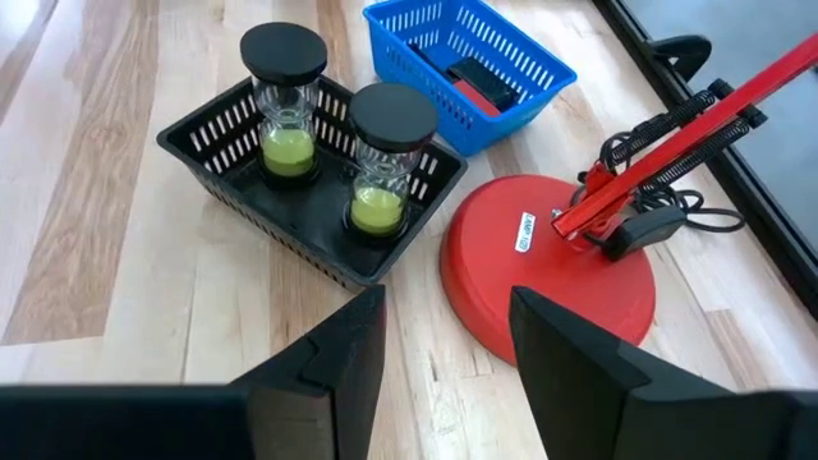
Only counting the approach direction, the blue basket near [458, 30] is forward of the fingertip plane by 35cm.
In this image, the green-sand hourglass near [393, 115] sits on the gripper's left.
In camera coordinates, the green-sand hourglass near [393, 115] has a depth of 21cm.
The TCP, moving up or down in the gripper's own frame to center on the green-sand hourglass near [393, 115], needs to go 4cm up.
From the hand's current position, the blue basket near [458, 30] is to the right.
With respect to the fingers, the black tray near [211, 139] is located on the left.
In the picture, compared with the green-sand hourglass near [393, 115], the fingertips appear lower.
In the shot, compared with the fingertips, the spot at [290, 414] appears lower.
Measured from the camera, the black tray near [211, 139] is 26cm away.
